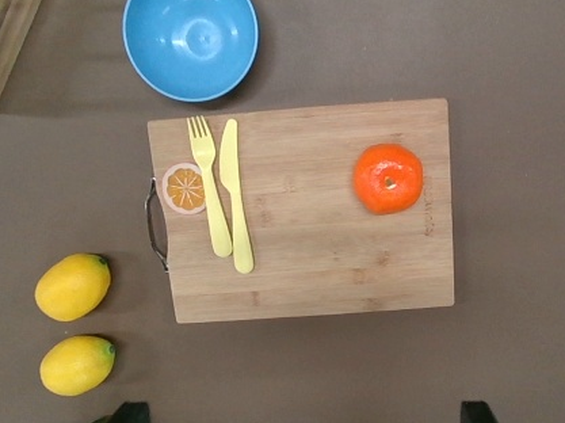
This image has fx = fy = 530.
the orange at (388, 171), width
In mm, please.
69 millimetres

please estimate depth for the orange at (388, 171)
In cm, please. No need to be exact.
53 centimetres

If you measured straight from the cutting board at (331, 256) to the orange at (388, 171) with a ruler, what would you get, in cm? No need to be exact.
13 centimetres

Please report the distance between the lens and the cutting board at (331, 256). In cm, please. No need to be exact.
61 centimetres

